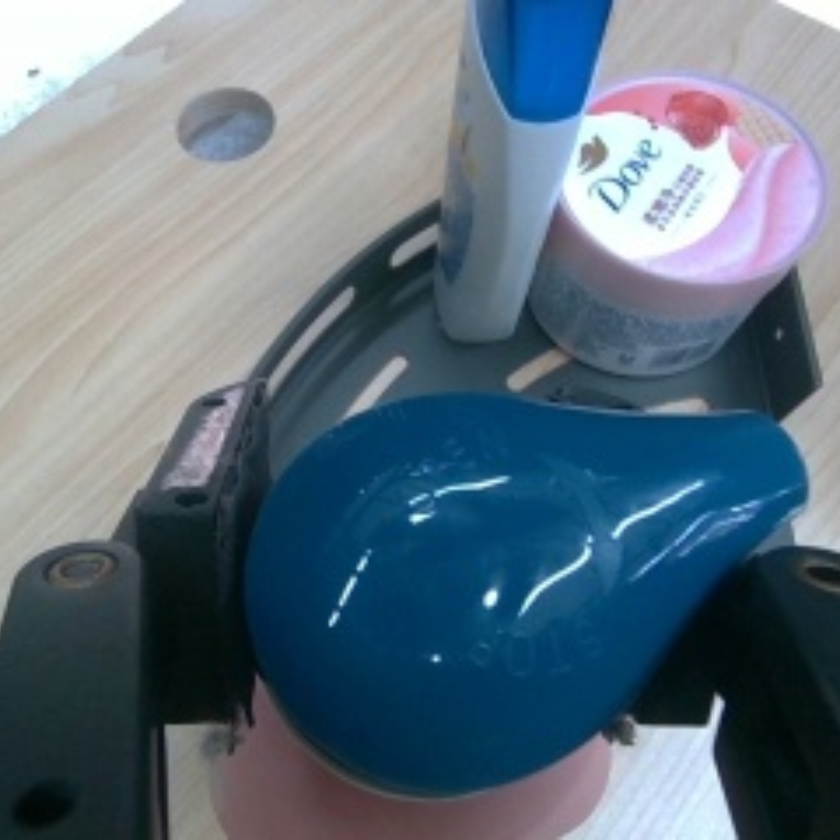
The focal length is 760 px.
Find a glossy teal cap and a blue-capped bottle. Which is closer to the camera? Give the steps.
Glossy teal cap: pixel (502, 537), depth ≈ 7.5 cm
Blue-capped bottle: pixel (533, 40), depth ≈ 18.7 cm
Compare the depths: 7.5 < 18.7
Answer: glossy teal cap
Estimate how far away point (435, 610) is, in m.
0.073
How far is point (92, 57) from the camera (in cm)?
127.2
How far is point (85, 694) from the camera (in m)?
0.058
